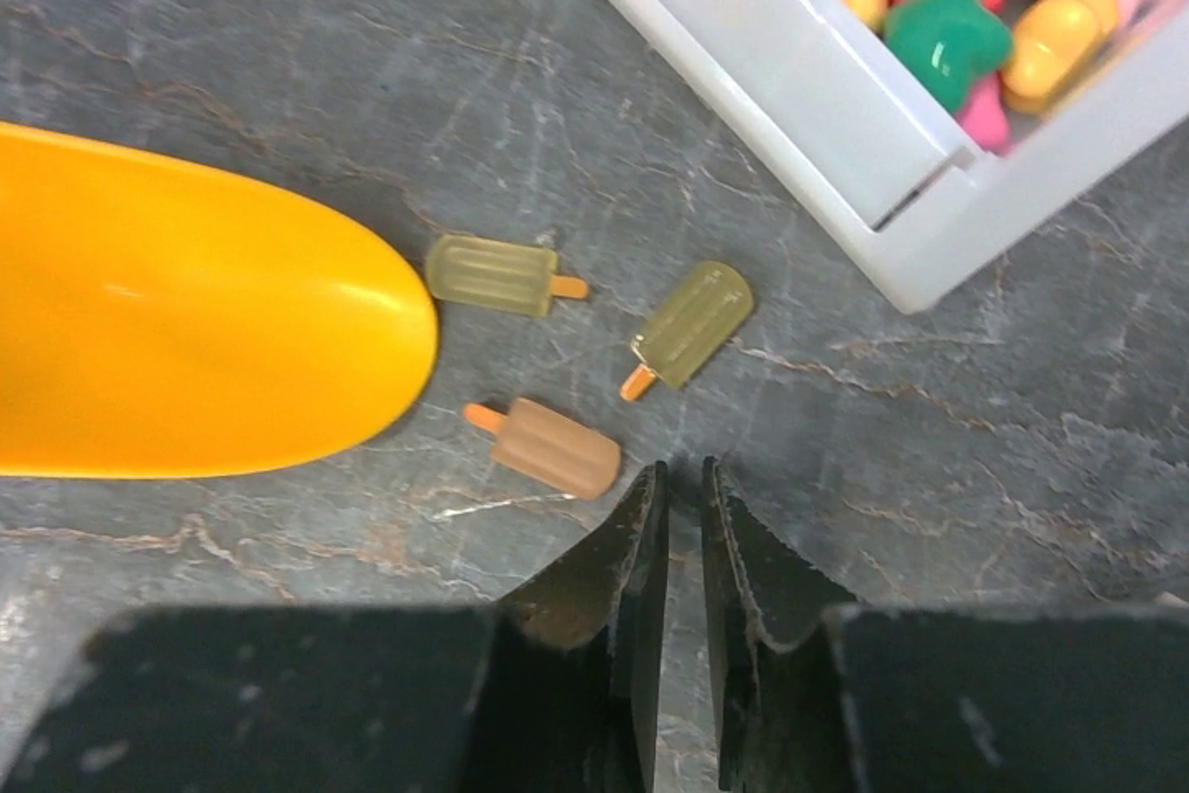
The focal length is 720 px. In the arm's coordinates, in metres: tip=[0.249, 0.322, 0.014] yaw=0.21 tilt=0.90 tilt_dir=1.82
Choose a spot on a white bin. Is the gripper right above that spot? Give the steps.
White bin: pixel (856, 149)
Going straight down, the gripper lands at: (685, 476)
Gap right in the image ≈ 0.029 m
Gap up in the image ≈ 0.056 m
Image right, in the arm's axes = (cos(yaw), sin(yaw)) = (cos(0.21), sin(0.21)) = (0.978, 0.208)
Image up, in the arm's axes = (-sin(yaw), cos(yaw)) = (-0.208, 0.978)
Move = gap right × image right + gap up × image up = 0.029 × (0.978, 0.208) + 0.056 × (-0.208, 0.978) = (0.017, 0.061) m
Target = tip + move = (0.249, 0.322) + (0.017, 0.061) = (0.266, 0.383) m
Distance to move = √(0.017² + 0.061²) = 0.063 m
Lined up (within 0.02 m)? 0.063 ≥ 0.02, so no
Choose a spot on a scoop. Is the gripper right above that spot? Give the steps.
Scoop: pixel (177, 316)
Going straight down, the gripper lands at: (685, 476)
Gap right in the image ≈ -0.105 m
Gap up in the image ≈ 0.033 m
Image right, in the arm's axes = (cos(yaw), sin(yaw)) = (cos(0.21), sin(0.21)) = (0.978, 0.208)
Image up, in the arm's axes = (-sin(yaw), cos(yaw)) = (-0.208, 0.978)
Move = gap right × image right + gap up × image up = -0.105 × (0.978, 0.208) + 0.033 × (-0.208, 0.978) = (-0.110, 0.010) m
Target = tip + move = (0.249, 0.322) + (-0.110, 0.010) = (0.139, 0.332) m
Distance to move = √((-0.110)² + 0.010²) = 0.110 m
Lined up (within 0.02 m)? 0.110 ≥ 0.02, so no
